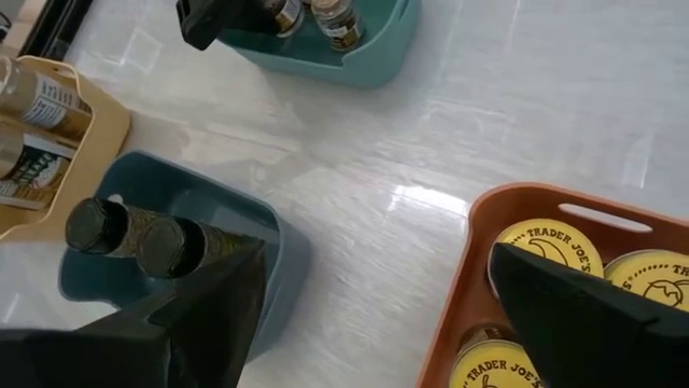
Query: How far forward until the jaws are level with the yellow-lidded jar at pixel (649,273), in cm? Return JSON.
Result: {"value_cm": 3.7}
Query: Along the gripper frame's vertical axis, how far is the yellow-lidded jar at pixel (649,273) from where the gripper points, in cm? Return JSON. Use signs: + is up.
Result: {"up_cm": -3.1}
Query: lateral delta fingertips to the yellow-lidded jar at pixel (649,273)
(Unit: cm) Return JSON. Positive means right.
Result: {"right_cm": 12.4}
